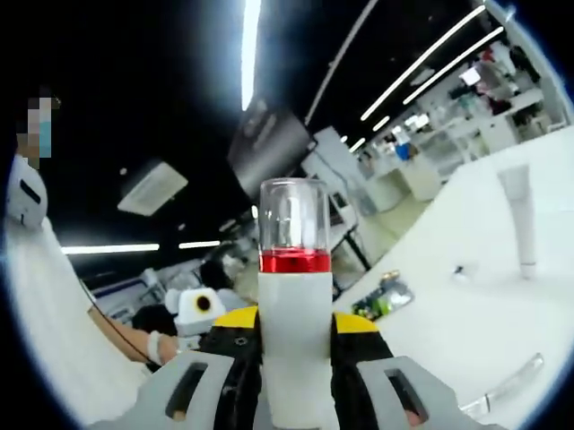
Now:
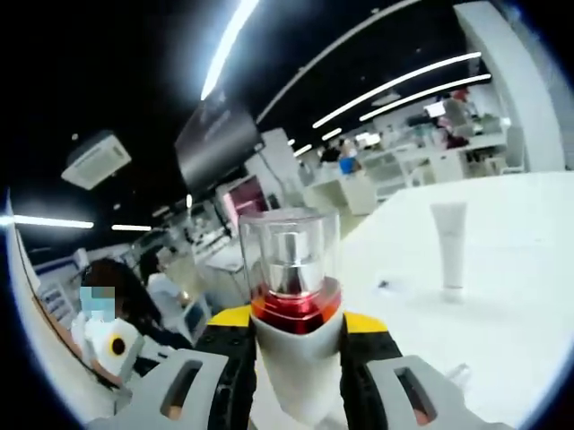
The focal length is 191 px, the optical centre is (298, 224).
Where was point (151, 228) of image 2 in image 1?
[220, 242]
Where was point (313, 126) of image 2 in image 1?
[361, 119]
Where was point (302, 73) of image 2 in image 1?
[334, 66]
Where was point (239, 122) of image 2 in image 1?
[286, 125]
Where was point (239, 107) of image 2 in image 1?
[282, 111]
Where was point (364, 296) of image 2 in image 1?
[440, 284]
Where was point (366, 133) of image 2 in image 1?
[414, 116]
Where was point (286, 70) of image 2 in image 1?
[317, 68]
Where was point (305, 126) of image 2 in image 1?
[354, 121]
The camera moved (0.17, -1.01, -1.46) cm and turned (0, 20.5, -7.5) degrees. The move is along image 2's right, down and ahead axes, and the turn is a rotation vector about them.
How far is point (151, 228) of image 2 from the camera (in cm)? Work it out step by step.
Match in image 1: (220, 242)
Lens distortion: too large to triangulate
Estimated depth ≈ 358.4 cm
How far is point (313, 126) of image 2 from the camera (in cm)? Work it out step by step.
Match in image 1: (361, 119)
Lens distortion: too large to triangulate
Estimated depth ≈ 468.9 cm
